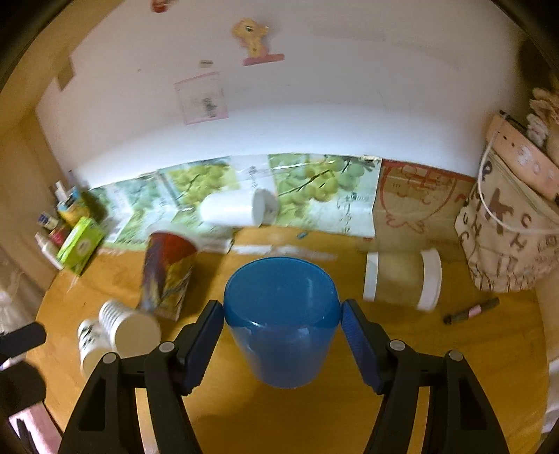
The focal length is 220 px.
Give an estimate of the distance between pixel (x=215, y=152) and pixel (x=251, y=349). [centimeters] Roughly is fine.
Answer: Approximately 28 centimeters.
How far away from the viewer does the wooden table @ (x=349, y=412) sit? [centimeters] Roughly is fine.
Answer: Approximately 16 centimeters.
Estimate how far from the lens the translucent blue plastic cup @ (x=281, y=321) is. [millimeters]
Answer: Approximately 92 millimeters.
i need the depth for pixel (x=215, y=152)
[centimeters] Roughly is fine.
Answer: Approximately 29 centimeters.
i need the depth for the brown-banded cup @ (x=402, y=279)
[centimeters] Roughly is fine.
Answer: Approximately 19 centimeters.
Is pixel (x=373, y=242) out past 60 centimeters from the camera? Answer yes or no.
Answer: No.
